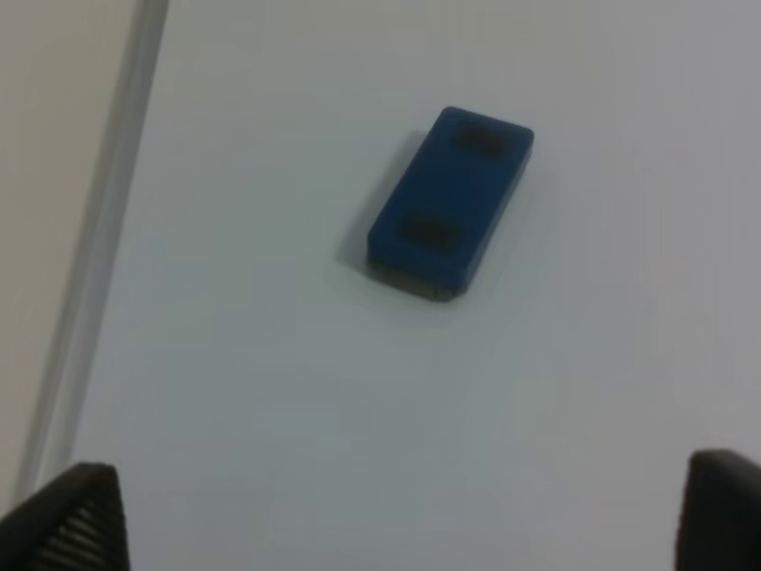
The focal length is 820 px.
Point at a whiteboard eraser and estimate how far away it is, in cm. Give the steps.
Location: (451, 203)
Edges: (401, 178), (496, 223)
Apparent size = sqrt((496 - 401)^2 + (223 - 178)^2) = 105 px
Real size ≈ 5.1 cm
Depth = focal length * real size / apparent size = 820 * 5.1 / 105 = 39.8 cm
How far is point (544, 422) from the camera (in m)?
0.37
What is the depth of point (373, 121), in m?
0.47
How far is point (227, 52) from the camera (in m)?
0.49
